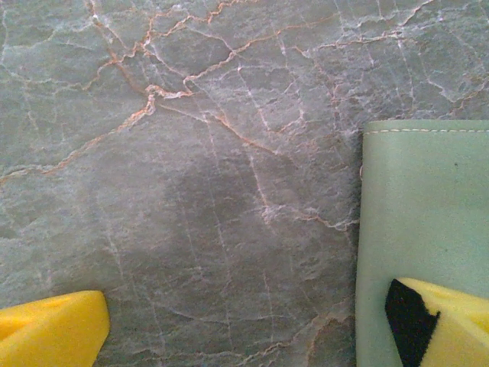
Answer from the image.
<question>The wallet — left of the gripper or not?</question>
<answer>No.</answer>
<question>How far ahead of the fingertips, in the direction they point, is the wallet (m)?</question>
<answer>0.009</answer>
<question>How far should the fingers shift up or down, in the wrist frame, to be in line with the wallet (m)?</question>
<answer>up: 0.026</answer>
